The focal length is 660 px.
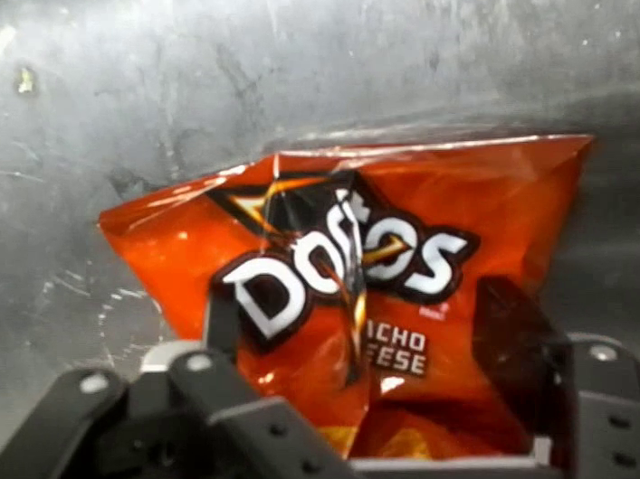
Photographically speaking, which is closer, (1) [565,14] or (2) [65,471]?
(2) [65,471]

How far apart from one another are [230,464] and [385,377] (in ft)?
0.231

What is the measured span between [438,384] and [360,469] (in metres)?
0.065

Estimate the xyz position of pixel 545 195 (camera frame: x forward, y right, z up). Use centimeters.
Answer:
(16.1, 5.1, 1.0)

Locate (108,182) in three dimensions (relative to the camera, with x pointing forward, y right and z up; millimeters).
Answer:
(192, -63, 17)

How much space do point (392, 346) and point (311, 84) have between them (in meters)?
0.074

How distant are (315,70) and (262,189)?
0.133 ft

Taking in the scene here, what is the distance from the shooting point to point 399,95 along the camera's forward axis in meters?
0.181

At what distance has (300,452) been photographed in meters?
0.091

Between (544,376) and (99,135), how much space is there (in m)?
0.133

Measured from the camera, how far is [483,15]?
17.5 cm

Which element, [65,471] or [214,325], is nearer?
[65,471]

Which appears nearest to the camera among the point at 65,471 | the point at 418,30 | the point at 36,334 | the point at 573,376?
the point at 65,471

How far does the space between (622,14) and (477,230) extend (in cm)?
6.6

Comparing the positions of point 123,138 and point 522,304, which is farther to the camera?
point 123,138

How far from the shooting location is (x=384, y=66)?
0.179 m

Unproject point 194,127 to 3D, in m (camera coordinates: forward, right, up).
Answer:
(0.186, -0.036, 0.032)

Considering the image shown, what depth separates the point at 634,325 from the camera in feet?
0.646

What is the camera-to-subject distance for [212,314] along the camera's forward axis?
0.144 metres

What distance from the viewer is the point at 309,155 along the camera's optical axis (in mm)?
165

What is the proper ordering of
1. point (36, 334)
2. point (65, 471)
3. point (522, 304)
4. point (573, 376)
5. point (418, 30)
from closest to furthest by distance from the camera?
1. point (65, 471)
2. point (573, 376)
3. point (522, 304)
4. point (418, 30)
5. point (36, 334)

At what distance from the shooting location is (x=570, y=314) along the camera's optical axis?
196 millimetres

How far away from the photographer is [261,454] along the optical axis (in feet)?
0.294
